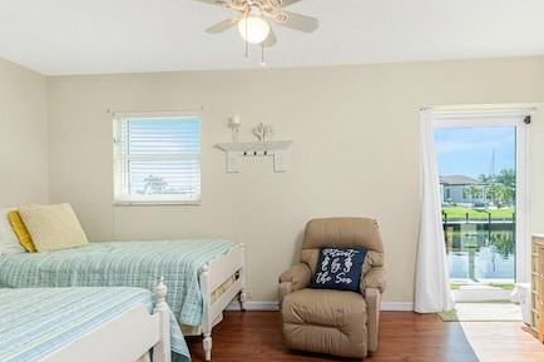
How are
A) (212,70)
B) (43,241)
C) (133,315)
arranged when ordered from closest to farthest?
(133,315)
(43,241)
(212,70)

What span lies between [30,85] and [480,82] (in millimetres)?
4622

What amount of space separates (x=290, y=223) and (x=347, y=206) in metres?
0.64

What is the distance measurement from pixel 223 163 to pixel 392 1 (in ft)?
7.22

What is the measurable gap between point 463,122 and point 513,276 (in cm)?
181

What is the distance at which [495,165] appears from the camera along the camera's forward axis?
11.1 ft

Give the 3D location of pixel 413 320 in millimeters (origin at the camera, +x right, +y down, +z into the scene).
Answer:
(1363, 1341, 3015)

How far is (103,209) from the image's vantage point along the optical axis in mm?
3912

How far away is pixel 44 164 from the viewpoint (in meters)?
4.00

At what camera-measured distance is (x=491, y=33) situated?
2680 millimetres

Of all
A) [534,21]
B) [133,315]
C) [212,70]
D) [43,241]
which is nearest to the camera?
[133,315]

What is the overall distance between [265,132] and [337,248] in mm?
1432

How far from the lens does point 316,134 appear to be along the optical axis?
3526 mm

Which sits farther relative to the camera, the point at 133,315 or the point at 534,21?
the point at 534,21

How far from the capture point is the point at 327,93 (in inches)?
139

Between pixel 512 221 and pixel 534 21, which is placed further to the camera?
pixel 512 221

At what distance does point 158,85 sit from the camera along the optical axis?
386 cm

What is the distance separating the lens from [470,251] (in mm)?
3518

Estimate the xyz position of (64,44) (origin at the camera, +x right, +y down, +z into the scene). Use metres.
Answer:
(-1.77, -1.17, 3.24)

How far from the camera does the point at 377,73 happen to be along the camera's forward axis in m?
3.42

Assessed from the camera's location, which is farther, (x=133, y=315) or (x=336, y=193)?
(x=336, y=193)

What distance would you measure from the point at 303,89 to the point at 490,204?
2398mm

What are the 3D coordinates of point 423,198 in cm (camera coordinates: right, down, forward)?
(156, 18, 327)
